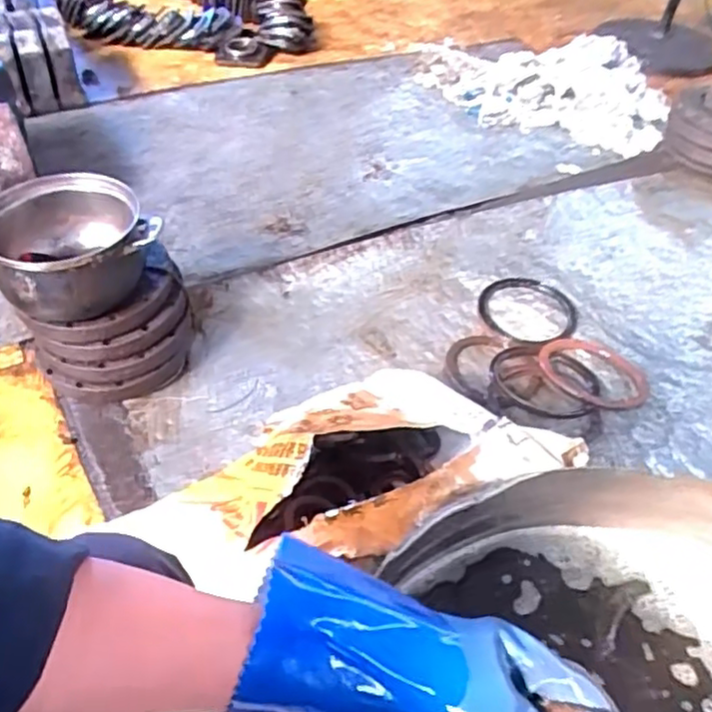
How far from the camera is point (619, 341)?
1.159 m

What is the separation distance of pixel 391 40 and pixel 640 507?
1.633m

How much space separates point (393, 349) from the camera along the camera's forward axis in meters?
1.127

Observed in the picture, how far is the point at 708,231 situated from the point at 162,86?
152.5 cm

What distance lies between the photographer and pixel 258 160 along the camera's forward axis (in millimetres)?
1589

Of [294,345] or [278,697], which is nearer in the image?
[278,697]

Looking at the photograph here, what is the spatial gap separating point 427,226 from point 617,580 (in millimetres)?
816

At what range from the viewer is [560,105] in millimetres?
1522

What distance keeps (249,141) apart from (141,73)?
0.780 meters

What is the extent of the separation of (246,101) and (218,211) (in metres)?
0.535

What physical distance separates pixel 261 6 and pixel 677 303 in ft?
5.554

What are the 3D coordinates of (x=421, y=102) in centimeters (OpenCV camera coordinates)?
(15.6, -61.6, 161.6)

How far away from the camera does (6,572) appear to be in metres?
0.307

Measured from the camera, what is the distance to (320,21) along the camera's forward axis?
7.090ft

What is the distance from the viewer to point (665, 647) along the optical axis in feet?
1.830

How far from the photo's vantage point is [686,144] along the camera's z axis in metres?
1.389

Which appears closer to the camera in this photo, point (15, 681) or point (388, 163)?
point (15, 681)

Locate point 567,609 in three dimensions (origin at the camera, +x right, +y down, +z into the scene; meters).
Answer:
(0.176, 0.213, 0.572)

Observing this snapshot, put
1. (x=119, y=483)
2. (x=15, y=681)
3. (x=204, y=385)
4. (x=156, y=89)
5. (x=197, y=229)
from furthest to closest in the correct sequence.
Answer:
(x=156, y=89), (x=197, y=229), (x=204, y=385), (x=119, y=483), (x=15, y=681)

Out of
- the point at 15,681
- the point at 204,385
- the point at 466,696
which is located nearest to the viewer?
the point at 15,681

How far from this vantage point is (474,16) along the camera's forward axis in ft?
5.902

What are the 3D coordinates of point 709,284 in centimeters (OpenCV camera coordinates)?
(64.5, -13.3, 127.4)

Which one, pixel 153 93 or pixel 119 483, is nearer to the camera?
pixel 119 483
